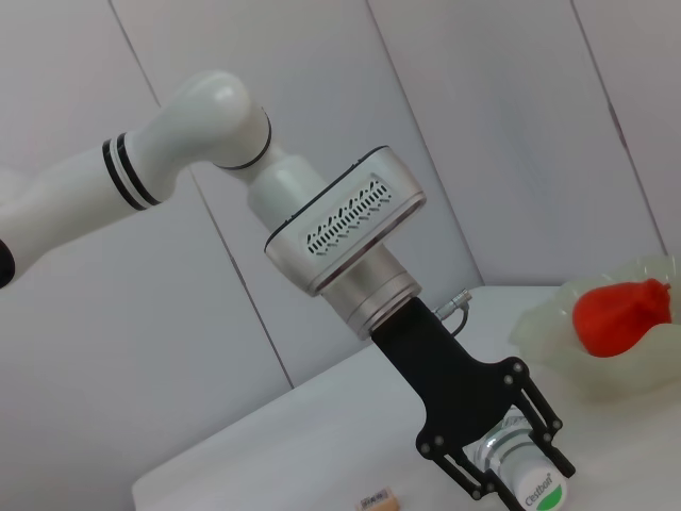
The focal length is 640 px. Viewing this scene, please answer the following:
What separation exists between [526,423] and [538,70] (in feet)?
1.457

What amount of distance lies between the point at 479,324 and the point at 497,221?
6.74 inches

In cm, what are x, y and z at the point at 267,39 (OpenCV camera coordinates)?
(-11.7, -31.7, 94.5)

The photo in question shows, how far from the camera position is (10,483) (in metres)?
0.806

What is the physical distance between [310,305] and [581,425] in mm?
523

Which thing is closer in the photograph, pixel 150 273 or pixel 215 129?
pixel 215 129

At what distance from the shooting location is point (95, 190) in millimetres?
486

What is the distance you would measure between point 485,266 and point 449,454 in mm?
653

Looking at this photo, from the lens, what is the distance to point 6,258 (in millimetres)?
479

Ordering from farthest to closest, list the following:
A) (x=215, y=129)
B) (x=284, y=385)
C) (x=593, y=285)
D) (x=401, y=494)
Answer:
(x=284, y=385)
(x=593, y=285)
(x=401, y=494)
(x=215, y=129)

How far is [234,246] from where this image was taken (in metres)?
0.937

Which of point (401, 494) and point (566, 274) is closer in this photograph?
point (401, 494)

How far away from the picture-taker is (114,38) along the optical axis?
2.884 feet

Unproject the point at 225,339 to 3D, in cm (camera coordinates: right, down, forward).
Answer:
(-17.7, 11.8, 92.9)

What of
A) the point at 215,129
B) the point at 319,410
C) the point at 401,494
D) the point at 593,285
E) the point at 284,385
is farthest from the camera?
the point at 284,385

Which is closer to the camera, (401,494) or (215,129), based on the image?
(215,129)

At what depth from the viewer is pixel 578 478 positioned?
0.454m

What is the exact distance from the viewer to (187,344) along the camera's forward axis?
907mm

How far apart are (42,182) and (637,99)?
547 mm

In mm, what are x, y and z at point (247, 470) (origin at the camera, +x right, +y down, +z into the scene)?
(-112, 238, 724)

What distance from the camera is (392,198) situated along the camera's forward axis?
1.334ft

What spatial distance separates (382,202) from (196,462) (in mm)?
547

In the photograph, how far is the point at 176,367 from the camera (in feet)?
2.946
